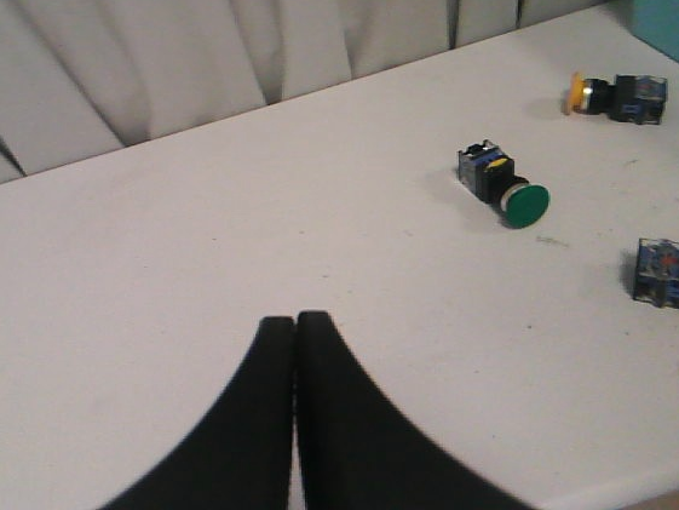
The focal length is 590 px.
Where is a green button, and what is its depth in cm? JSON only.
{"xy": [528, 204], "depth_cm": 45.4}
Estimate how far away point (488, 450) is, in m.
0.347
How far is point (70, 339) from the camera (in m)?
0.471
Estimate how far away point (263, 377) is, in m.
0.087
